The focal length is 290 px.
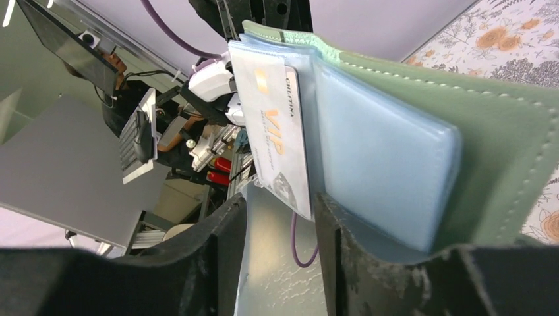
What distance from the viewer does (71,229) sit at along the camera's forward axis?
1857mm

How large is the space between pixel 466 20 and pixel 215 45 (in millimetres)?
558

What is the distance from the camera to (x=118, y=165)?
2197 mm

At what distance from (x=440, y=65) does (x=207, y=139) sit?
1134 millimetres

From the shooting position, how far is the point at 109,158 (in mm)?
2183

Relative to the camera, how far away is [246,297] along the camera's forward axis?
0.662m

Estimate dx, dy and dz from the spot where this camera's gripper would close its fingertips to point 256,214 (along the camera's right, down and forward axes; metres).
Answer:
(-0.072, 0.134, 0.671)

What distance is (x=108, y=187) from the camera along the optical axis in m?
2.083

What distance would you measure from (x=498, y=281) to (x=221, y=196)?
2.940 m

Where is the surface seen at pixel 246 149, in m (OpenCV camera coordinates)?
(-0.137, -0.047, 1.089)

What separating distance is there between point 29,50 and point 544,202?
3.137 meters

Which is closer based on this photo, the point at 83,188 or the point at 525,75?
the point at 525,75

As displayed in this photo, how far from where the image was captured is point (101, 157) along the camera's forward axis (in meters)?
2.147

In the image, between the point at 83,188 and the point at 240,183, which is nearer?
the point at 240,183

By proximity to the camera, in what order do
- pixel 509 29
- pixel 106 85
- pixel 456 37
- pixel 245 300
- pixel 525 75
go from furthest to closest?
1. pixel 106 85
2. pixel 245 300
3. pixel 456 37
4. pixel 509 29
5. pixel 525 75

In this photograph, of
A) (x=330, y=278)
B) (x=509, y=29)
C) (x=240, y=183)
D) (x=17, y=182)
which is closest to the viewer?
(x=330, y=278)

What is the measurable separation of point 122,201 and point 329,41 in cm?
201.0

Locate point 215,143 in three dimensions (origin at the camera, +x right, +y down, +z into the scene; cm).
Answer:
(-33.1, -9.0, 141.1)

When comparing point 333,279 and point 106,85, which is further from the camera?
point 106,85

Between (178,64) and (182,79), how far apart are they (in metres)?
0.039

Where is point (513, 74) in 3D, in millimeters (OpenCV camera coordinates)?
(363, -136, 442)

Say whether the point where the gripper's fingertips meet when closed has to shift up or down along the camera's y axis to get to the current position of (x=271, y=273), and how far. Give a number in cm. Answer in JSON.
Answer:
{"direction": "down", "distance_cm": 23.5}

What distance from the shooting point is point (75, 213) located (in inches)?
74.04

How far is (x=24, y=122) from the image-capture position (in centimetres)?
263.3

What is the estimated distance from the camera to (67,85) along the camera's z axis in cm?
239.1

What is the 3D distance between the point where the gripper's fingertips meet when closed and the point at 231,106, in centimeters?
46.1

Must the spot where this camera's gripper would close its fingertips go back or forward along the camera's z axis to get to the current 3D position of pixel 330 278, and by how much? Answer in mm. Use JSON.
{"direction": "back", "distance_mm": 33}
